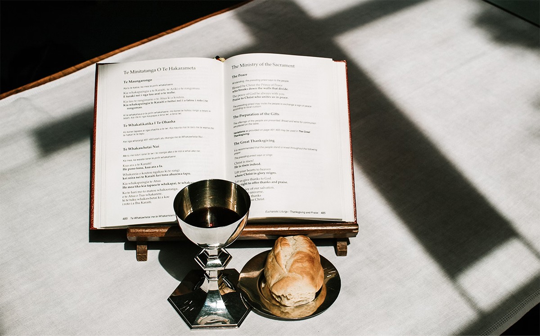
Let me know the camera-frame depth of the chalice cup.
0.776 m
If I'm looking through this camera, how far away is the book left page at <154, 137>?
0.909 m
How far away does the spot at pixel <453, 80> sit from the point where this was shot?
1.122 m
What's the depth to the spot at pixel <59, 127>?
1.028 m
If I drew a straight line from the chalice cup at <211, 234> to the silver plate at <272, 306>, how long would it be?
0.119 m
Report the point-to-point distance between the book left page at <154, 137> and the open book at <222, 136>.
0.084 m
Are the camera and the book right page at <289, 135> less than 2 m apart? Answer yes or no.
yes
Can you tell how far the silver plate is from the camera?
0.829 m
